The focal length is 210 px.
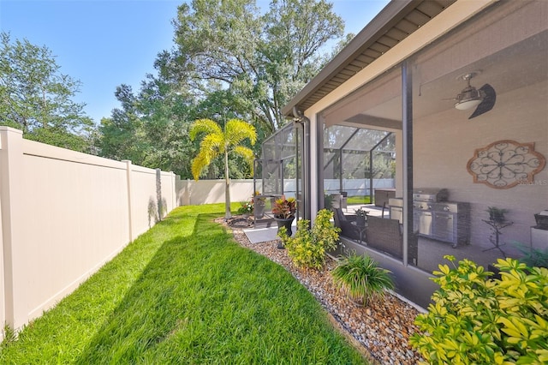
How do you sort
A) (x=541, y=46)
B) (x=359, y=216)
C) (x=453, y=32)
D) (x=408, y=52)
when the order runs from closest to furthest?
(x=541, y=46) < (x=453, y=32) < (x=408, y=52) < (x=359, y=216)

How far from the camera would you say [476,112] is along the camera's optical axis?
235 centimetres

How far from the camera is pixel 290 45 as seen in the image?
509 inches

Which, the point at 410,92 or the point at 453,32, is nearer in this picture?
the point at 453,32

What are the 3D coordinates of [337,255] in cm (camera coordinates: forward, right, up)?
(376, 115, -132)

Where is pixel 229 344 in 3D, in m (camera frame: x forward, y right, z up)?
(1.95, -0.42, -1.50)

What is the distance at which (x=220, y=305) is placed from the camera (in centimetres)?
253

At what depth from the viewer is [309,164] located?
437 centimetres

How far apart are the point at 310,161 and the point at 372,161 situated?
3.92ft

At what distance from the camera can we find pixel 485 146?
2.22 m

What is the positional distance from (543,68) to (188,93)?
14.7 metres

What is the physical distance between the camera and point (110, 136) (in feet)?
45.2

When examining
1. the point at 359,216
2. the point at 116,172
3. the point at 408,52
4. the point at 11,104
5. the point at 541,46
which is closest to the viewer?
the point at 541,46

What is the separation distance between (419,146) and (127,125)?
15864 mm

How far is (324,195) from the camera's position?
13.8 feet

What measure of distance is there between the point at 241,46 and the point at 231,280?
13.0 meters

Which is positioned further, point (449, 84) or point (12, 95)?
point (12, 95)

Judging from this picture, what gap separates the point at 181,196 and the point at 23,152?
35.4ft

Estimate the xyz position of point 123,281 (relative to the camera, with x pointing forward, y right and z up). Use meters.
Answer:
(3.16, -2.27, -1.49)

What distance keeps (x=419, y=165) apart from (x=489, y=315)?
1.64 metres

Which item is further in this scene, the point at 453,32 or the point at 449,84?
the point at 449,84

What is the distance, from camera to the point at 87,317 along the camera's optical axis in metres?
2.36

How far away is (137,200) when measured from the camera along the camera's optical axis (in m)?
5.58
